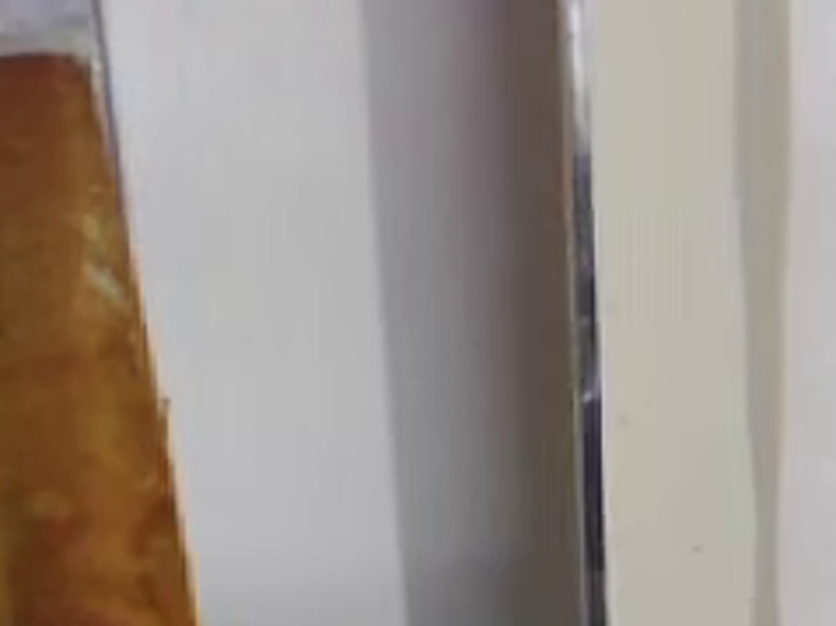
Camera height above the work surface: 0.229 m
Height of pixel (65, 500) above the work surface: 0.099 m
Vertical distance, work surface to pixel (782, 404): 0.000 m
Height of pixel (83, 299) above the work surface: 0.090 m
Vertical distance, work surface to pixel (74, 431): 0.096 m
